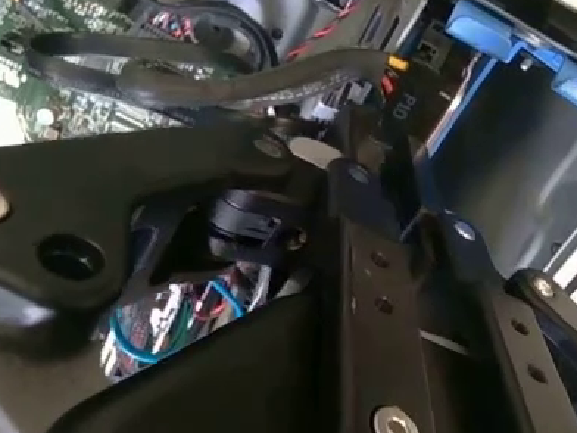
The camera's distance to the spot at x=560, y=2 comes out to 11.9 cm.
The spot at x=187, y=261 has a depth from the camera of 10.7 cm.
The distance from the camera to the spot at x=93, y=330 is 7.4 cm.
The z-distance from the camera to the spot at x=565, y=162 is 17.8 cm.
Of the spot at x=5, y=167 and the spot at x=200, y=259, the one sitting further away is the spot at x=200, y=259.
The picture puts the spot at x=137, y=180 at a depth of 9.0 cm.
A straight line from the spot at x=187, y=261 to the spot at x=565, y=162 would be 13.1 cm long.
